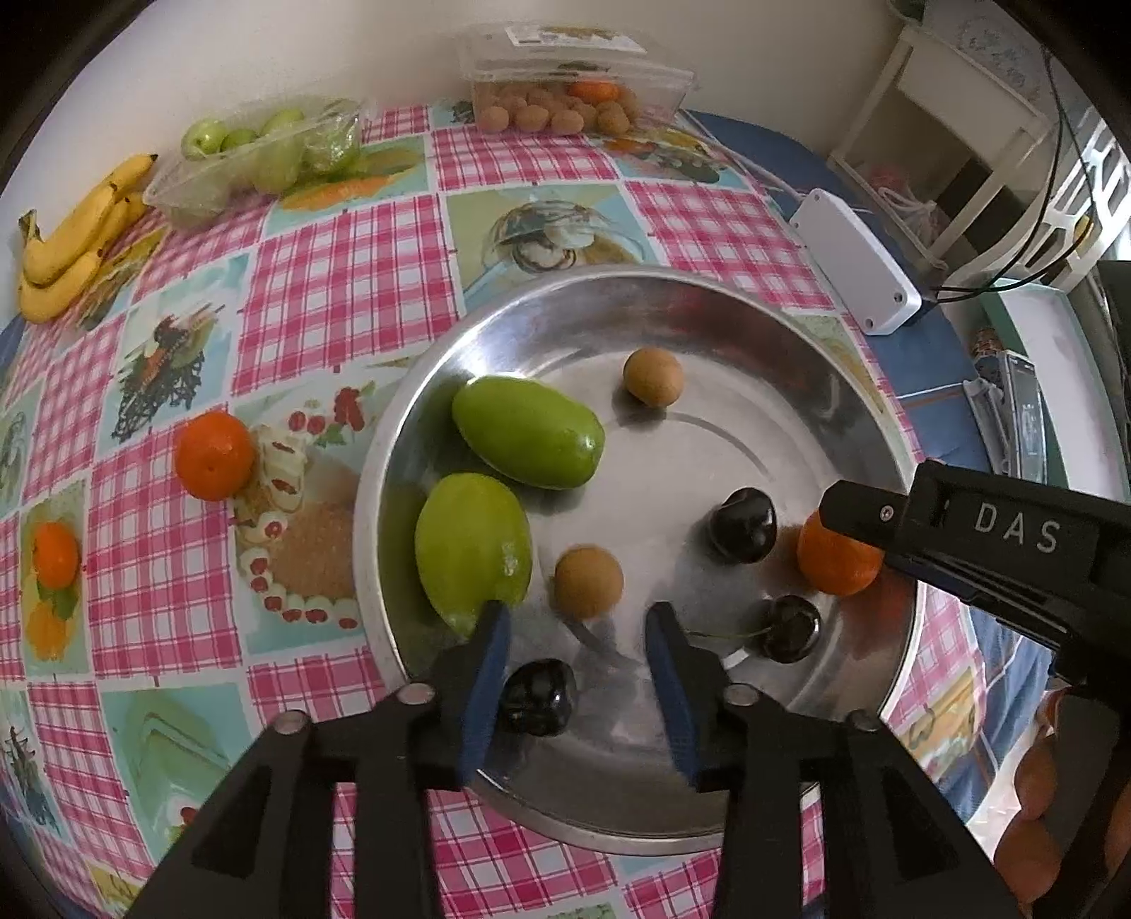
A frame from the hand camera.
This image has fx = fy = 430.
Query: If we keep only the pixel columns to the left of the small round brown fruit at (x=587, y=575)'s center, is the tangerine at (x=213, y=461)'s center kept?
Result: yes
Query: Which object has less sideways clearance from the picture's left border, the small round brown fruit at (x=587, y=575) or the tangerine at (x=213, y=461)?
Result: the tangerine
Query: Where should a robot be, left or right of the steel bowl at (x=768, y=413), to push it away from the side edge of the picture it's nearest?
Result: right
